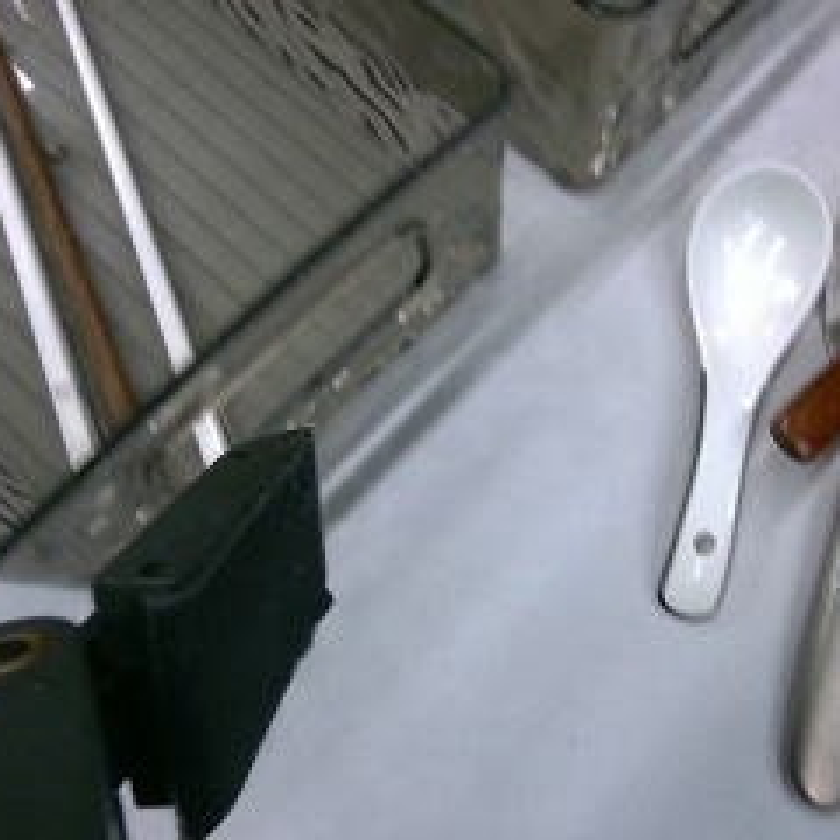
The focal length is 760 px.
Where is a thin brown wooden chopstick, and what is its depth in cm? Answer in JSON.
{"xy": [113, 393], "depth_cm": 21.9}
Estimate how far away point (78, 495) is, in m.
0.142
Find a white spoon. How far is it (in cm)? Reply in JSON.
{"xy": [757, 232], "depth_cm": 22.9}
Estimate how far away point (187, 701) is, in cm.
6.6
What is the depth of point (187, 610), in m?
0.065
